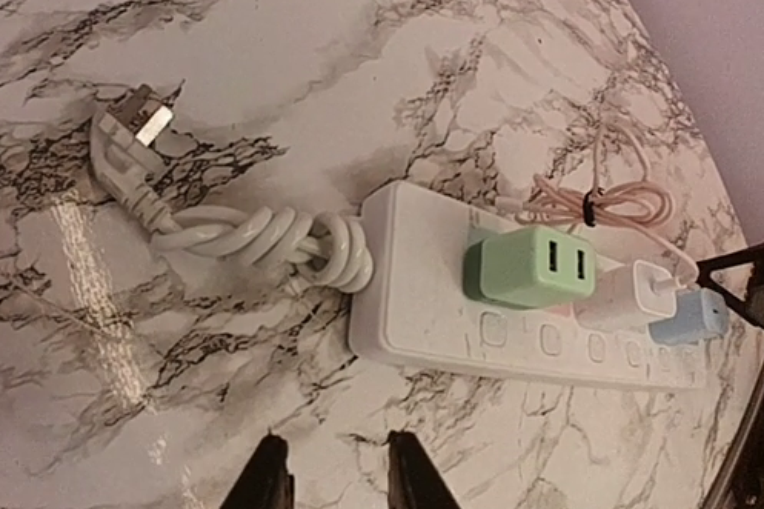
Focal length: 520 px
Input: If x runs from the photo's left edge rightward, is the green adapter's x minus the white power strip's x negative?
Output: no
Input: From the camera's view, is it untrue that the white power strip is not to the left of the green adapter?
Output: yes
